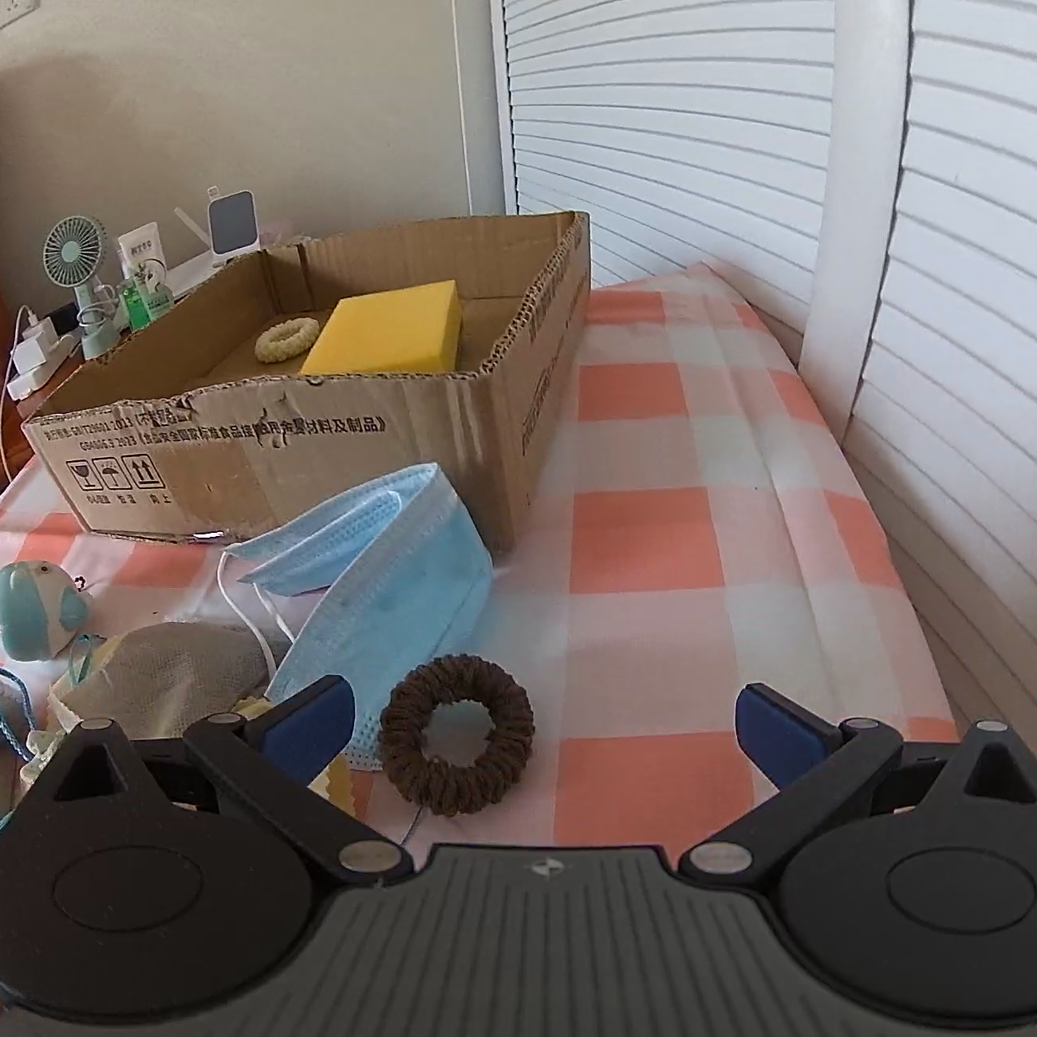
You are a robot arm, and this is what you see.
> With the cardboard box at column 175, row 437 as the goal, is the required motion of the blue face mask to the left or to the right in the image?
left
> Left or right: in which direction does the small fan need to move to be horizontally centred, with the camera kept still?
right
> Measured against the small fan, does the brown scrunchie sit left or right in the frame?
right
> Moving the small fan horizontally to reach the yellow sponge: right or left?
right
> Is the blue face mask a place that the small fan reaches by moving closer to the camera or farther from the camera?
closer
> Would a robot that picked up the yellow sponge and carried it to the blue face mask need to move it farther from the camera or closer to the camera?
closer
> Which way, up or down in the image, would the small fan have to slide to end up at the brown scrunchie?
down
